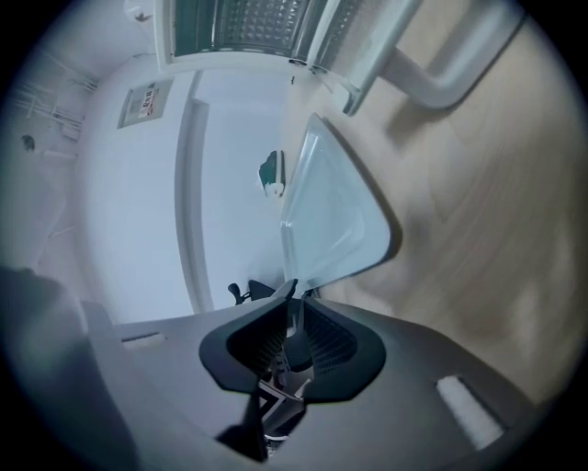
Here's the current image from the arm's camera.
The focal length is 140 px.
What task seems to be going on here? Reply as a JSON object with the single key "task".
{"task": "using the gripper to grasp or move a pale, shallow dish-like object"}
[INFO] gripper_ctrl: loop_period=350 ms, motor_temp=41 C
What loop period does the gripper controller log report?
The log reports a loop period of 350 ms.
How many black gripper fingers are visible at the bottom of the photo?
Two
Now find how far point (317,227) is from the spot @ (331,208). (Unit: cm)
approximately 5.0 centimetres
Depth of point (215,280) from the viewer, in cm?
approximately 117.5 centimetres
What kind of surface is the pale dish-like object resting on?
A light wood-grain tabletop
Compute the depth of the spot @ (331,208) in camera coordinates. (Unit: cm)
approximately 17.5 centimetres
